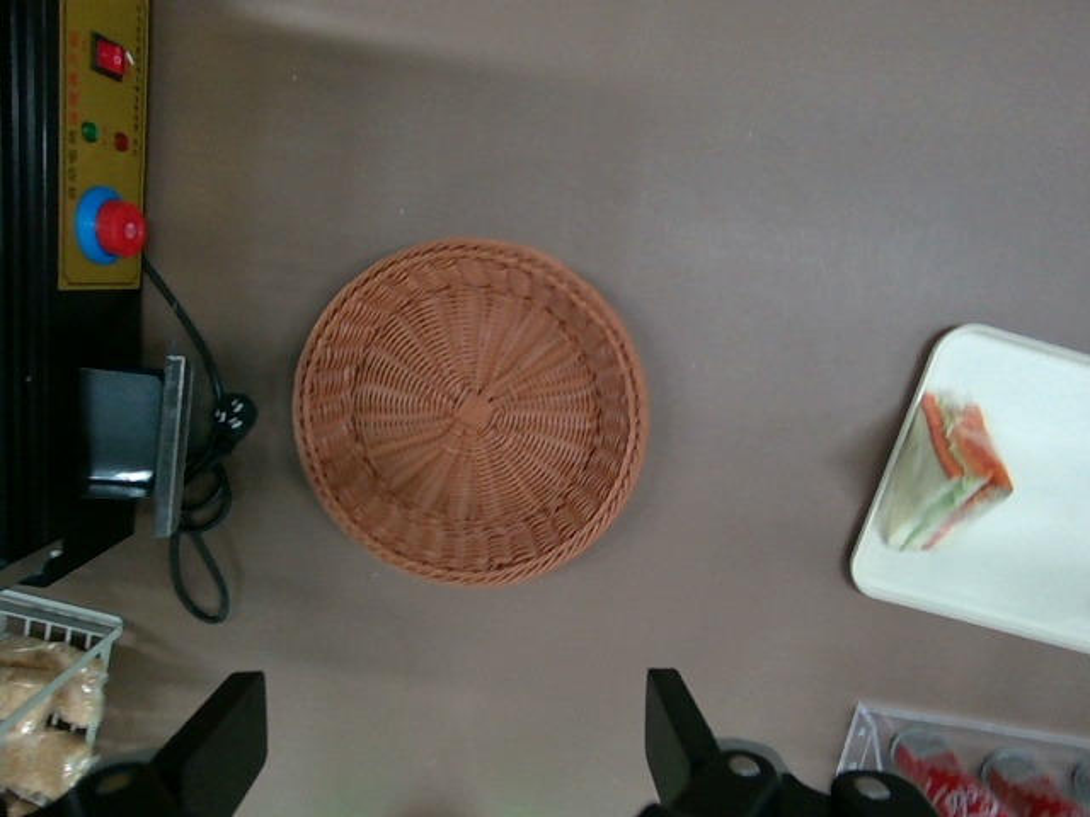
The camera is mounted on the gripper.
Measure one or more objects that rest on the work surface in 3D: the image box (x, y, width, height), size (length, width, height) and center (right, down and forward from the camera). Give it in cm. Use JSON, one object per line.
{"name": "round brown wicker basket", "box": [293, 240, 354, 346], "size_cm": [28.3, 28.2, 5.9], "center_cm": [-6.2, 0.5, 57.0]}

